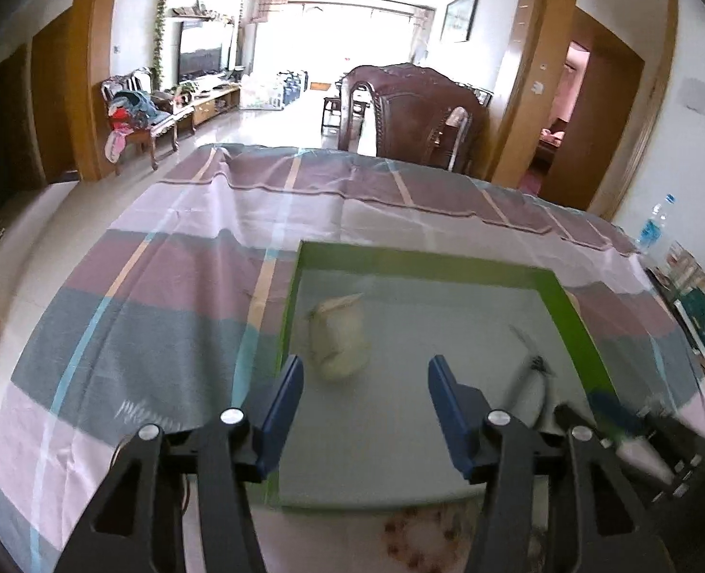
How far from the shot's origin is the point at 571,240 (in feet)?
1.66

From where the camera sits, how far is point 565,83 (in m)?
3.60

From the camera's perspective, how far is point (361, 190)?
1.592 ft

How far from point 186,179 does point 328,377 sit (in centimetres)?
45.7

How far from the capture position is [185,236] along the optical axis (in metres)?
0.34

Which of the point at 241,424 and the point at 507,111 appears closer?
the point at 241,424

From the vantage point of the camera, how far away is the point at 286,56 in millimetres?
3976

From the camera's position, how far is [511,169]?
1.90 metres

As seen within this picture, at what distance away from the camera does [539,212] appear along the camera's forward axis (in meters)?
0.57

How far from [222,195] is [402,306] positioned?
0.32 metres

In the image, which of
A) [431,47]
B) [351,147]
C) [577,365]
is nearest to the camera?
[577,365]

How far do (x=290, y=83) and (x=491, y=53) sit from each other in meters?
3.14

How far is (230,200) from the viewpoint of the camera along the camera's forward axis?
1.337ft

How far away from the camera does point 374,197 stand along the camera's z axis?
1.554 ft

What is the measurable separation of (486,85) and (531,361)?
9.212 feet

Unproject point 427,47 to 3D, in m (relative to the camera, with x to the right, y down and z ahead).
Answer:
(1.298, -4.292, 3.867)

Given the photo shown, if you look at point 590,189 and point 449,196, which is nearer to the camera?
point 449,196

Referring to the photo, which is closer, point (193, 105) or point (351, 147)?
point (351, 147)

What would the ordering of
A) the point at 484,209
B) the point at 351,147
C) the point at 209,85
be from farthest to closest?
the point at 209,85
the point at 351,147
the point at 484,209

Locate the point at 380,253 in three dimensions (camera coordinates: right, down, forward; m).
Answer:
(0.025, -0.030, 0.261)

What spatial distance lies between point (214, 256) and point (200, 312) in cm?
8.4

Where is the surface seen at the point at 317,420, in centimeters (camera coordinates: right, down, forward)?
(-2.6, 9.5, 19.2)

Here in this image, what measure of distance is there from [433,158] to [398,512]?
941 mm
